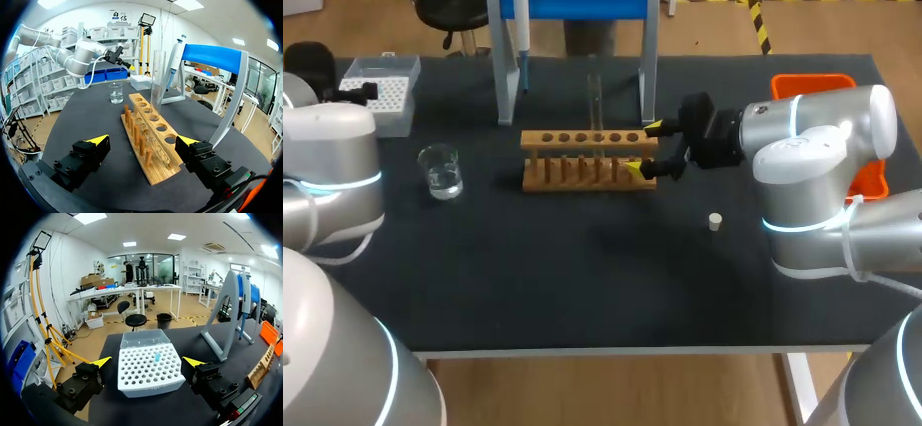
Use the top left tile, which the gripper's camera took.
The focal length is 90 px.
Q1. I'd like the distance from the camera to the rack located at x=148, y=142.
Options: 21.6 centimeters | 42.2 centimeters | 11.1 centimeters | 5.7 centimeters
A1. 21.6 centimeters

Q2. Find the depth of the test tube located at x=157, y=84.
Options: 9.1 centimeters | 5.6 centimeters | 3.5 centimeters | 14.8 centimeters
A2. 14.8 centimeters

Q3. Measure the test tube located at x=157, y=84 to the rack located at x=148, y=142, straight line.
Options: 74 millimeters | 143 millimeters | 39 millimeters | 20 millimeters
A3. 143 millimeters

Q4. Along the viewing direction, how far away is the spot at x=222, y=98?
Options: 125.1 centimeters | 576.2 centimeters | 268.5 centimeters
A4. 125.1 centimeters

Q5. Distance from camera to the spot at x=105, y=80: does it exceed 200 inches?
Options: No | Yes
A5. No

